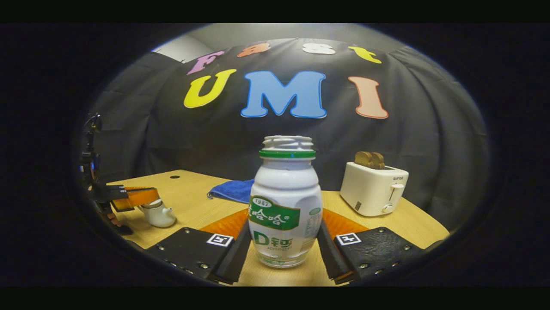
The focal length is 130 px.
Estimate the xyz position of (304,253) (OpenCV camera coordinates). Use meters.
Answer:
(0.030, 0.104, 0.100)

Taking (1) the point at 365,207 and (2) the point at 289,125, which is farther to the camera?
(2) the point at 289,125

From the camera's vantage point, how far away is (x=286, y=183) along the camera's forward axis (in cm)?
8.3

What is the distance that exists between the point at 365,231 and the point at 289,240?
62 millimetres

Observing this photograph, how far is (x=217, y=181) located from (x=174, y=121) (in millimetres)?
504

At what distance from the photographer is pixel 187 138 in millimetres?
599

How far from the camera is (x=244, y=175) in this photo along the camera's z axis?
566mm

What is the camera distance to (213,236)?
0.069m

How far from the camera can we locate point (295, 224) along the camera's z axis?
0.274 ft

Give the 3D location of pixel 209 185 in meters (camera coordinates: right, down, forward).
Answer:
(-0.272, 0.093, 0.478)

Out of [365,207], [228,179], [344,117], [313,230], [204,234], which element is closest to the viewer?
[204,234]

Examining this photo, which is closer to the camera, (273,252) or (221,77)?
(273,252)

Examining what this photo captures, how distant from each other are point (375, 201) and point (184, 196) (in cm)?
56.8

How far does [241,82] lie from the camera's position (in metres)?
0.479

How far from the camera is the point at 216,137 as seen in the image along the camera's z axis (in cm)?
56.4

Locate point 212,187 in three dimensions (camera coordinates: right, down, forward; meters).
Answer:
(-0.247, 0.097, 0.463)

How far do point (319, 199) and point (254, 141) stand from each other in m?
0.472

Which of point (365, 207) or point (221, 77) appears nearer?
point (365, 207)

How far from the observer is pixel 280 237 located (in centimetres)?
8.6

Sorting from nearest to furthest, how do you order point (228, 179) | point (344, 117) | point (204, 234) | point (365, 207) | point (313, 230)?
1. point (204, 234)
2. point (313, 230)
3. point (365, 207)
4. point (344, 117)
5. point (228, 179)

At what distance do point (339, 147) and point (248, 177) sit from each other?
0.408 m

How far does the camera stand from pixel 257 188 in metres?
0.092
